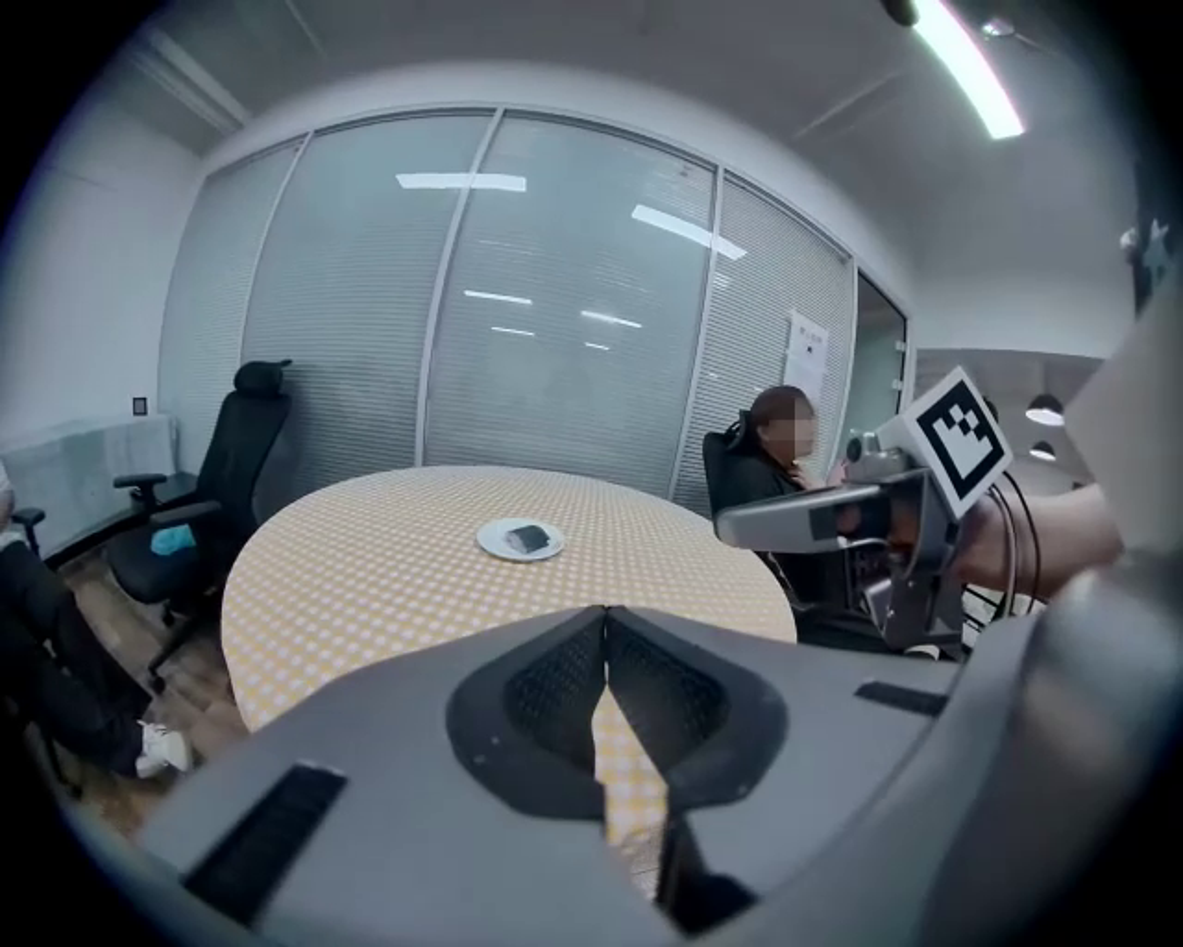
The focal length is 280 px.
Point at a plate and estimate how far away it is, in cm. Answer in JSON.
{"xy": [490, 537], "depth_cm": 44.5}
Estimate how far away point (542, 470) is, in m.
1.005
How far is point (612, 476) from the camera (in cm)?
117.8
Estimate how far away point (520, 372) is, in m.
1.015
